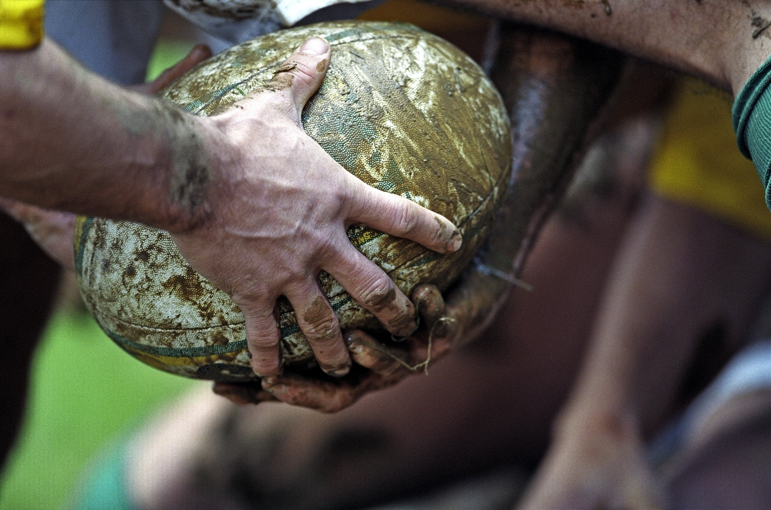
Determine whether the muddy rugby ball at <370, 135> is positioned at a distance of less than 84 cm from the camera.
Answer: yes
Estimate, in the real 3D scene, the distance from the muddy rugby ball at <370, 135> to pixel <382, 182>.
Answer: 2.9 cm
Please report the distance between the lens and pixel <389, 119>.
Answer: 64.6 cm
